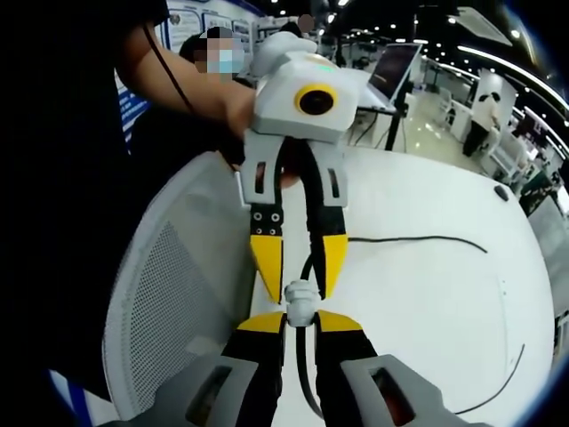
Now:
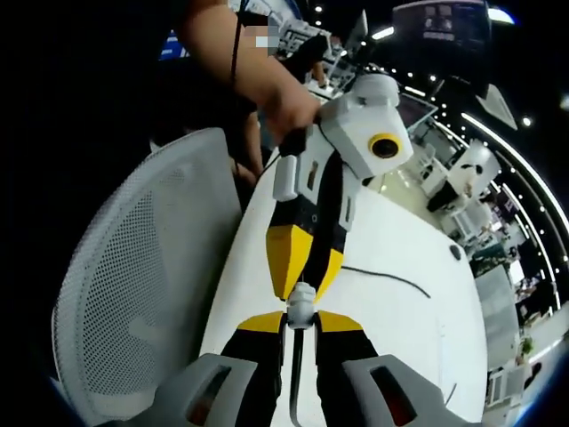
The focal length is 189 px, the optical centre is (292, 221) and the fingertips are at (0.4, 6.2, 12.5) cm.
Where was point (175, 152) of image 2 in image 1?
[178, 185]
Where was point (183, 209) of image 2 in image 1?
[204, 228]
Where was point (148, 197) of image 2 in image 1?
[167, 226]
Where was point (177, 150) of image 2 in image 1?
[179, 182]
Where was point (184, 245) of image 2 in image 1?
[215, 258]
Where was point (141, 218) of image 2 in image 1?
[167, 245]
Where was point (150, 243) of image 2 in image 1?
[182, 265]
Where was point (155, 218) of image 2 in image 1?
[180, 243]
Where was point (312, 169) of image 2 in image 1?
[258, 172]
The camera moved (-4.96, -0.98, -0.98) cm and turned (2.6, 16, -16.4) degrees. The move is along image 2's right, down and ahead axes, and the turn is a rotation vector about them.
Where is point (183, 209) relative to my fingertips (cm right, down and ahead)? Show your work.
Match in image 1: (204, 228)
Lens distortion: too large to triangulate
Depth ~ 23.2 cm
Right of the camera ~ -15.3 cm
Down from the camera ~ -1.7 cm
From the fingertips = (right, down, depth) - fingertips = (-15.3, -1.7, 23.2) - (0.4, 6.2, 12.5) = (-15.7, -7.9, 10.7) cm
If I closed now, would that point be between the fingertips? no
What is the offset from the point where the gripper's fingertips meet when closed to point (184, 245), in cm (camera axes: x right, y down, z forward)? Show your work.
Match in image 1: (215, 258)
Lens distortion: too large to triangulate
Depth ~ 23.8 cm
Right of the camera ~ -15.6 cm
Down from the camera ~ 3.4 cm
From the fingertips = (right, down, depth) - fingertips = (-15.6, 3.4, 23.8) - (0.4, 6.2, 12.5) = (-16.0, -2.8, 11.3) cm
If I closed now, would that point be between the fingertips? no
